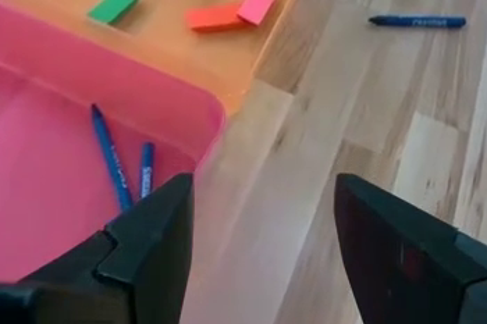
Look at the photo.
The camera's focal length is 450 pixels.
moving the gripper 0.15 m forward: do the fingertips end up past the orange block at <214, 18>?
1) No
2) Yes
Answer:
1
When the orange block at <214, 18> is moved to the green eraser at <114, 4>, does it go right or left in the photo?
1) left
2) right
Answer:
1
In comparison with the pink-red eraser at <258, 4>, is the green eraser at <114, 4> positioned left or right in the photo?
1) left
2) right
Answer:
1
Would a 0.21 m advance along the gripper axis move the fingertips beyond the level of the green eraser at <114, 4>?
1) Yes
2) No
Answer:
2
